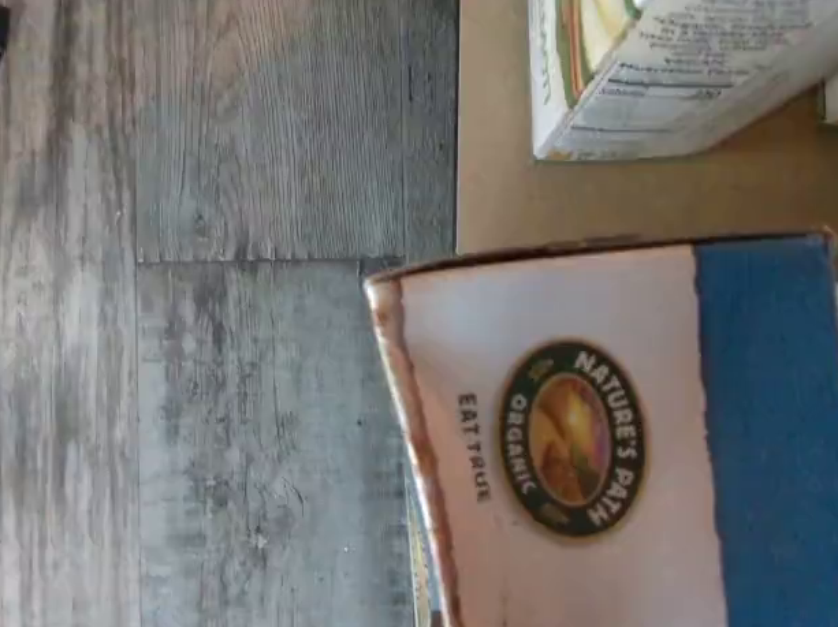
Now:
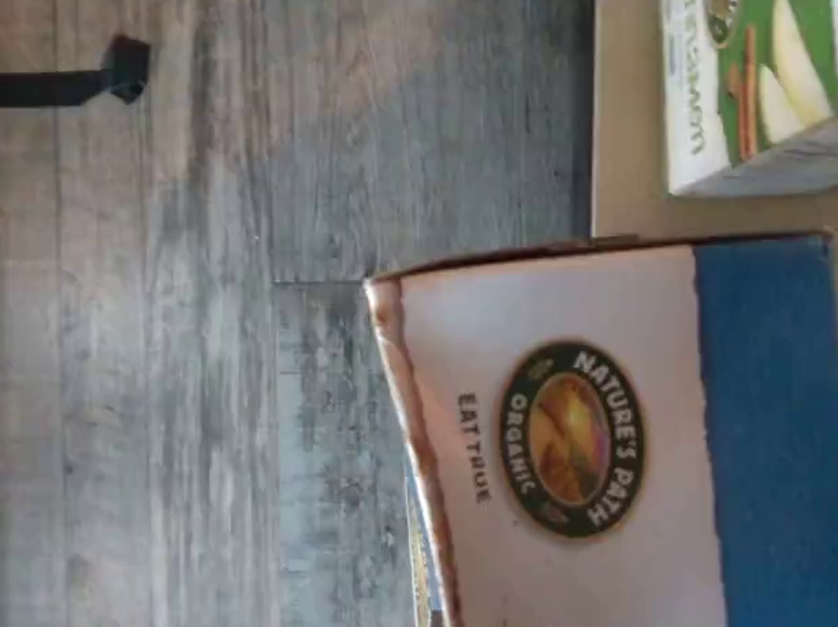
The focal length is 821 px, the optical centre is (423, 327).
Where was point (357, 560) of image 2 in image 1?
[225, 564]
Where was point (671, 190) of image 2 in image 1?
[535, 152]
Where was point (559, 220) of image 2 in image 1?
[445, 196]
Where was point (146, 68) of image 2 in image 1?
[6, 34]
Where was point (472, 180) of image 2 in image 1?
[352, 154]
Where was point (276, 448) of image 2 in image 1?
[138, 443]
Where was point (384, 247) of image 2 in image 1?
[257, 225]
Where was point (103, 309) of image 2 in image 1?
out of view
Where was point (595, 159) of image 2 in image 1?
[459, 120]
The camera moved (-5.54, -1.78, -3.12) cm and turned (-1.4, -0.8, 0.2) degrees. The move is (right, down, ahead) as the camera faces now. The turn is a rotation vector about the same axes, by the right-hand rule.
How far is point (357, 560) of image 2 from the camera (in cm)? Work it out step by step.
Match in image 1: (225, 564)
Lens distortion: small
With the camera's turn undone = (225, 564) rotated by (1.4, 0.8, -0.2) degrees = (239, 542)
Shift in x = 239 - 357 = -118 px
Pixels from centre = 239 - 423 = -184 px
Depth = (focal length * move right - pixels from centre * move ahead) / shift = (821 * (-5.54) - (-184) * (-3.12)) / (-118) = (-4548.34 - 574.08) / (-118) = -5122.42 / (-118) = 43.4 cm
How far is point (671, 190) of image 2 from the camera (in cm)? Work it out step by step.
Match in image 1: (535, 152)
Lens distortion: small
With the camera's turn undone = (535, 152) rotated by (1.4, 0.8, -0.2) degrees = (547, 130)
Shift in x = 547 - 671 = -124 px
Pixels from centre = 547 - 423 = 124 px
Depth = (focal length * move right - pixels from centre * move ahead) / shift = (821 * (-5.54) - 124 * (-3.12)) / (-124) = (-4548.34 - (-386.88)) / (-124) = -4161.46 / (-124) = 33.6 cm
